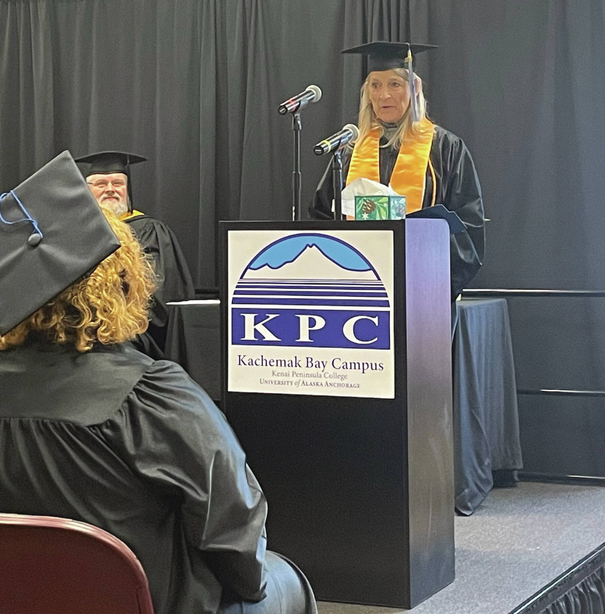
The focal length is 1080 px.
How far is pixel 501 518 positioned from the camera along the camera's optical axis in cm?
420

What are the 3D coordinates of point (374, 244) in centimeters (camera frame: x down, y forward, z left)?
(-16, 285, -19)

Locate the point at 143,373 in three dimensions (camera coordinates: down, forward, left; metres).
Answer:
(0.11, 1.85, 0.27)

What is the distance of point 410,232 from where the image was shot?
286cm

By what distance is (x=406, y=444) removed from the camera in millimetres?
2900

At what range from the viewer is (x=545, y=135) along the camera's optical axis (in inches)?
198

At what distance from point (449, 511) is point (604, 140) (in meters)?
2.43

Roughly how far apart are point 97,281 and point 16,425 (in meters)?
0.28

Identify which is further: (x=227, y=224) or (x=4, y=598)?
(x=227, y=224)

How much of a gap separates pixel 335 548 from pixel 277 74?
3228 mm

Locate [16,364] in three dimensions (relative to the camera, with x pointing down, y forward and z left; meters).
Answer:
(0.10, 1.86, 0.49)

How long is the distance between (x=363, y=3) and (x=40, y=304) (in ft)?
13.0

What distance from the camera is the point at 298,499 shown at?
3.04 metres

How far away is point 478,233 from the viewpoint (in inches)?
168

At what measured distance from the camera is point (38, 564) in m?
1.47

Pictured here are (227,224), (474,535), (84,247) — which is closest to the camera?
(84,247)

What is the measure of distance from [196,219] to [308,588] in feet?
12.7

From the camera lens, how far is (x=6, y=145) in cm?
633

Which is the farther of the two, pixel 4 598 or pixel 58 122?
pixel 58 122

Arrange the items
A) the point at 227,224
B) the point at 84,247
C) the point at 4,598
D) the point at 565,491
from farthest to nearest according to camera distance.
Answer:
the point at 565,491 > the point at 227,224 > the point at 84,247 > the point at 4,598

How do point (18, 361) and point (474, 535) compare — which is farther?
point (474, 535)

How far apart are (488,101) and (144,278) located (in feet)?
11.4

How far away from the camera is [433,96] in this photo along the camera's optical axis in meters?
5.22
